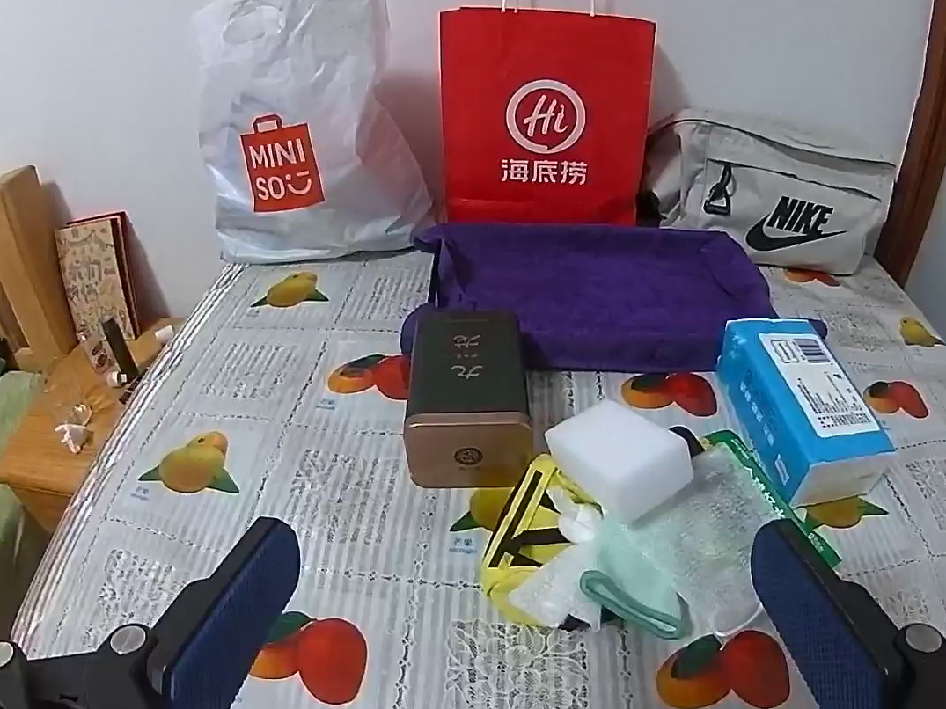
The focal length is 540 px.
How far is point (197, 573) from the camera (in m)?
0.288
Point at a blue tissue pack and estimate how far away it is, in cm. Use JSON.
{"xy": [822, 446], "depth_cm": 32.9}
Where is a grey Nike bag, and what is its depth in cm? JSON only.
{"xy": [807, 203], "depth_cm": 58.3}
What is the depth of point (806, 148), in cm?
56.9
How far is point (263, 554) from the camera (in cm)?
8.9
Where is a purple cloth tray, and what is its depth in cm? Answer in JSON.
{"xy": [602, 299], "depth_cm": 54.5}
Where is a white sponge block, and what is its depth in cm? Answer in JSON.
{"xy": [626, 462], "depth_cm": 27.7}
